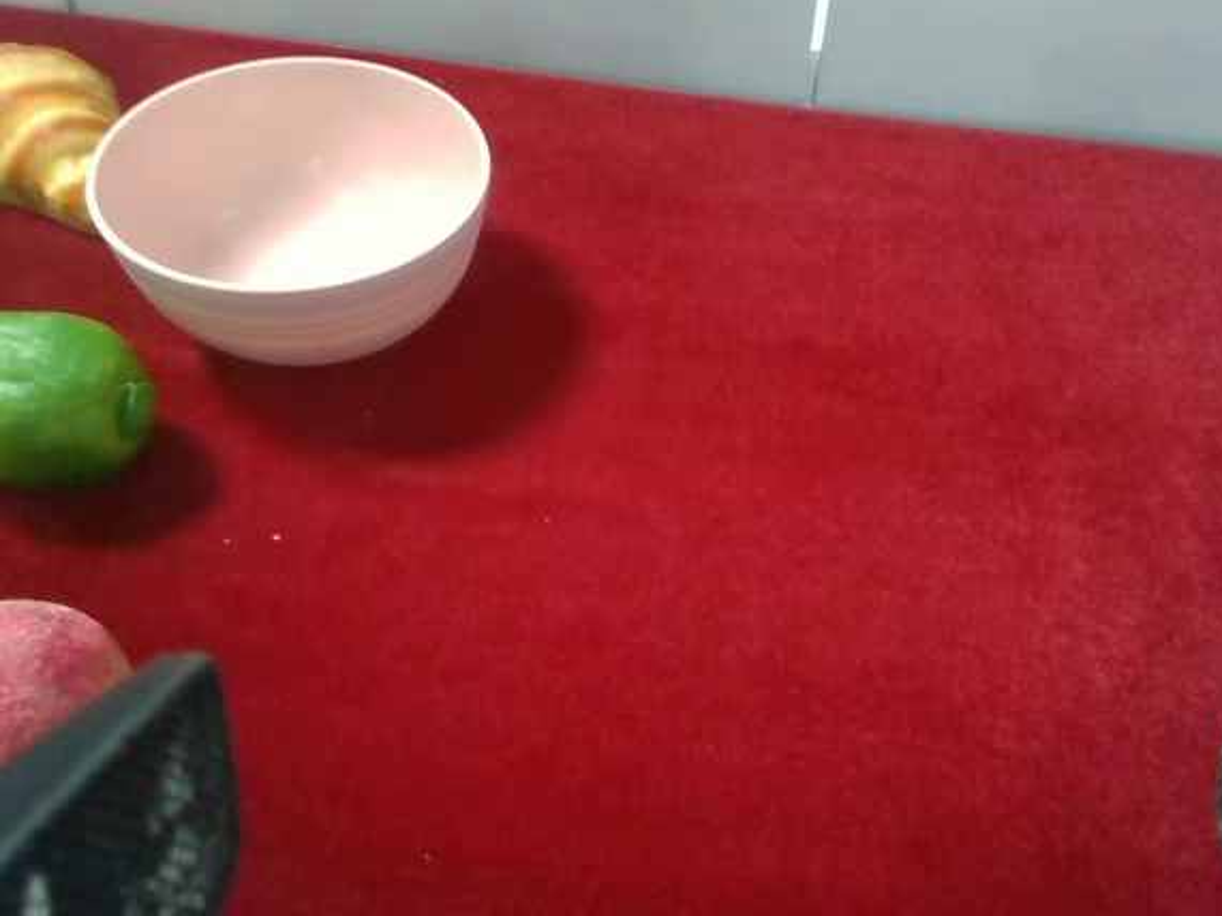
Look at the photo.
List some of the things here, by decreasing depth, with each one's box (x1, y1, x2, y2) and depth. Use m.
golden croissant: [0, 43, 120, 233], 0.570 m
pink bowl: [86, 58, 490, 366], 0.560 m
green lime: [0, 312, 156, 486], 0.435 m
red peach: [0, 599, 131, 764], 0.355 m

